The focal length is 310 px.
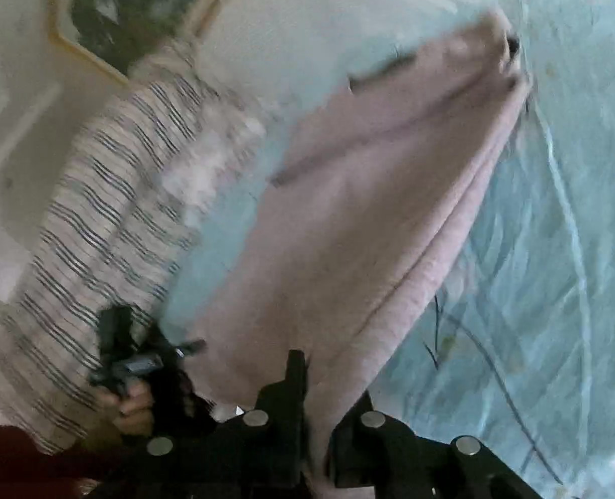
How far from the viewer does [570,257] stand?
0.113m

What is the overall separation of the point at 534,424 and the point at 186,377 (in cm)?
39.7

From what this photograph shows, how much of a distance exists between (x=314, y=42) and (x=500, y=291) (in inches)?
27.55

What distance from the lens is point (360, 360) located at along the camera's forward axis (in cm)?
9.8

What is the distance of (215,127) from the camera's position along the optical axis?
0.850 metres

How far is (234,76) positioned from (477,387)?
947 mm

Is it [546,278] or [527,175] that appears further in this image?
[527,175]

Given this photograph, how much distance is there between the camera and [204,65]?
80.3cm

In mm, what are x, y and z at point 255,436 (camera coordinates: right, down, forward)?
(-14, 50, 72)

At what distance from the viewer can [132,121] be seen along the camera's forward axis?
737mm

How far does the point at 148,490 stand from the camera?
0.161ft

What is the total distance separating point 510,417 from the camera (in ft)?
0.314

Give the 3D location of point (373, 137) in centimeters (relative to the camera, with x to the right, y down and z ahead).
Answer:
(8.4, -14.5, 37.6)

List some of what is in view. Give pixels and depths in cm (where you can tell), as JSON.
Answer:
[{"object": "pink garment", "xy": [364, 230]}, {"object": "striped pillow", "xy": [112, 230], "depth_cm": 66.5}, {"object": "bedsheet", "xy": [590, 250]}]

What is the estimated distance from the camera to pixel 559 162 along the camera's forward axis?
0.145 meters

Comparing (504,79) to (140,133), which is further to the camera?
(140,133)

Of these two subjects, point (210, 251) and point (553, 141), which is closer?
point (553, 141)
